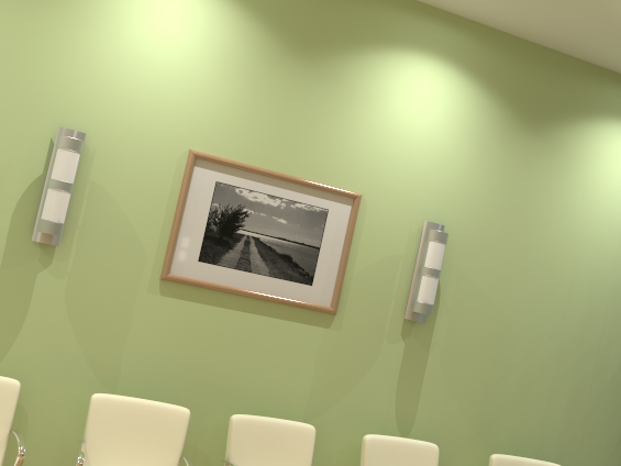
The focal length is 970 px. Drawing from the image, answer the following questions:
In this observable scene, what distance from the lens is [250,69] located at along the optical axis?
5.29 meters

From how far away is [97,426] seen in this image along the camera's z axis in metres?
4.83

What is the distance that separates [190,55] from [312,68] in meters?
0.68

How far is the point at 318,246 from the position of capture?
543 centimetres

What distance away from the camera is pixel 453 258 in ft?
18.7

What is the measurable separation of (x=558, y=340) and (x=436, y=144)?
146 cm

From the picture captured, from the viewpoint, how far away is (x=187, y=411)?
4976 millimetres

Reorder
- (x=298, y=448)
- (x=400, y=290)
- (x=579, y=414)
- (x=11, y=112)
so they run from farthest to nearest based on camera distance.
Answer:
(x=579, y=414), (x=400, y=290), (x=298, y=448), (x=11, y=112)

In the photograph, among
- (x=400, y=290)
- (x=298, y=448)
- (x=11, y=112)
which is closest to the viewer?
(x=11, y=112)

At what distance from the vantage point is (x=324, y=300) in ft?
17.9

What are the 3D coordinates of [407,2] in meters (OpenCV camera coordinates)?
(0.56, -1.33, 5.59)

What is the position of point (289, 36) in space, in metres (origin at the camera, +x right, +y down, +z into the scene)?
(-0.11, -1.07, 5.36)

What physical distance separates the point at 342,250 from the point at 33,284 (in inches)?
64.5

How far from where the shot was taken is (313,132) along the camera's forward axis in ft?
17.8

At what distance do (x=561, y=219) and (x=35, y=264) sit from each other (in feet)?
10.1

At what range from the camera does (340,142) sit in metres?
5.47

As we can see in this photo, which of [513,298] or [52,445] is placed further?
[513,298]

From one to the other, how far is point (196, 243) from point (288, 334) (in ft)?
2.35

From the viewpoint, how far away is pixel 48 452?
16.3ft

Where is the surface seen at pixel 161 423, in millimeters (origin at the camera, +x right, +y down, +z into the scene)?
(-739, 949, 4925)

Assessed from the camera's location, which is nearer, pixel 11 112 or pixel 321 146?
pixel 11 112

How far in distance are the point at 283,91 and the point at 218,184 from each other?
24.5 inches

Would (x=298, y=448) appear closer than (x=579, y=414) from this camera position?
Yes
